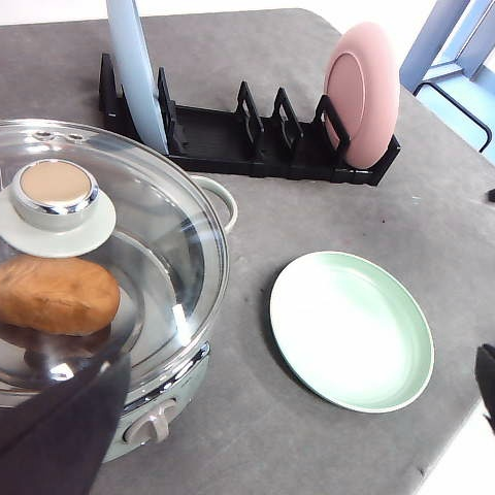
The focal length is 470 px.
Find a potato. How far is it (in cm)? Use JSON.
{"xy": [52, 293], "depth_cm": 34.4}
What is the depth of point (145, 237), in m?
0.46
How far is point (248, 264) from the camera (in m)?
0.56
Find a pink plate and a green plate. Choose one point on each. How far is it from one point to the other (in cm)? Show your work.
Pink plate: at (360, 93), depth ≈ 63.2 cm
Green plate: at (350, 331), depth ≈ 55.6 cm
Offset across the image ≈ 30.8 cm
Depth offset = 63.2 − 55.6 = 7.6 cm
Total distance = √(offset across the image² + depth offset²) = √(30.8² + 7.6²) = 31.7 cm
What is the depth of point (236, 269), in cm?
55.2
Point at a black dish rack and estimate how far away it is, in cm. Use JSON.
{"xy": [245, 138], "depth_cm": 68.8}
